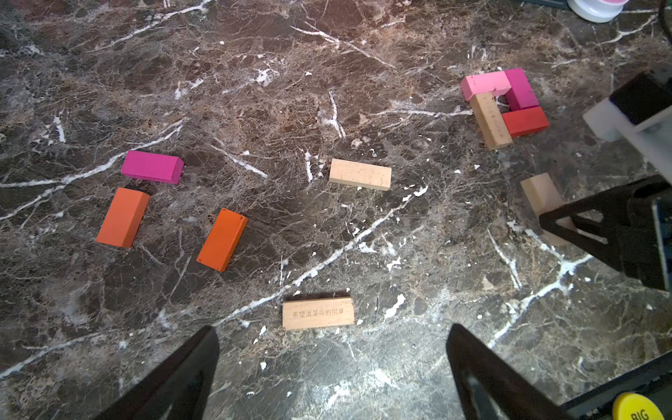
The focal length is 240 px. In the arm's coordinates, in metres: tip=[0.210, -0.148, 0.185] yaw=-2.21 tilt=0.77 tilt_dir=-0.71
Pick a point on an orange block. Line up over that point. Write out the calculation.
Orange block: pixel (123, 217)
Where the gripper would land: (320, 303)
Error right in the picture ~ -0.220 m
Error up in the picture ~ 0.086 m
Picture right, in the arm's axes = (cos(yaw), sin(yaw)) = (cos(-2.21), sin(-2.21)) = (-0.597, -0.803)
Picture up, in the arm's axes = (-sin(yaw), cos(yaw)) = (0.803, -0.597)
Move = error right * picture right + error up * picture up = -0.220 * (-0.597, -0.803) + 0.086 * (0.803, -0.597) = (0.200, 0.125) m
Target = tip + move = (0.210, -0.148) + (0.200, 0.125) = (0.410, -0.023) m
Length of the move = sqrt(0.200**2 + 0.125**2) = 0.236 m
Lined up before the move (within 0.02 m)? 0.236 >= 0.02, so no
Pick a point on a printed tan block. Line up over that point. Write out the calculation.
Printed tan block: pixel (317, 314)
Where the gripper would land: (320, 303)
Error right in the picture ~ -0.003 m
Error up in the picture ~ -0.009 m
Picture right, in the arm's axes = (cos(yaw), sin(yaw)) = (cos(-2.21), sin(-2.21)) = (-0.597, -0.803)
Picture up, in the arm's axes = (-sin(yaw), cos(yaw)) = (0.803, -0.597)
Move = error right * picture right + error up * picture up = -0.003 * (-0.597, -0.803) + (-0.009) * (0.803, -0.597) = (-0.005, 0.008) m
Target = tip + move = (0.210, -0.148) + (-0.005, 0.008) = (0.205, -0.140) m
Length of the move = sqrt((-0.005)**2 + 0.008**2) = 0.009 m
Lined up before the move (within 0.02 m)? 0.009 < 0.02, so yes
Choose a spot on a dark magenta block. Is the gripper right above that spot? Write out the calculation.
Dark magenta block: pixel (520, 90)
Where the gripper would land: (320, 303)
Error right in the picture ~ 0.281 m
Error up in the picture ~ 0.260 m
Picture right, in the arm's axes = (cos(yaw), sin(yaw)) = (cos(-2.21), sin(-2.21)) = (-0.597, -0.803)
Picture up, in the arm's axes = (-sin(yaw), cos(yaw)) = (0.803, -0.597)
Move = error right * picture right + error up * picture up = 0.281 * (-0.597, -0.803) + 0.260 * (0.803, -0.597) = (0.041, -0.381) m
Target = tip + move = (0.210, -0.148) + (0.041, -0.381) = (0.251, -0.529) m
Length of the move = sqrt(0.041**2 + (-0.381)**2) = 0.383 m
Lined up (within 0.02 m)? 0.383 >= 0.02, so no
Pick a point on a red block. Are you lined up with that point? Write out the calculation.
Red block: pixel (525, 121)
Where the gripper would land: (320, 303)
Error right in the picture ~ 0.276 m
Error up in the picture ~ 0.212 m
Picture right, in the arm's axes = (cos(yaw), sin(yaw)) = (cos(-2.21), sin(-2.21)) = (-0.597, -0.803)
Picture up, in the arm's axes = (-sin(yaw), cos(yaw)) = (0.803, -0.597)
Move = error right * picture right + error up * picture up = 0.276 * (-0.597, -0.803) + 0.212 * (0.803, -0.597) = (0.005, -0.348) m
Target = tip + move = (0.210, -0.148) + (0.005, -0.348) = (0.215, -0.496) m
Length of the move = sqrt(0.005**2 + (-0.348)**2) = 0.348 m
Lined up (within 0.02 m)? 0.348 >= 0.02, so no
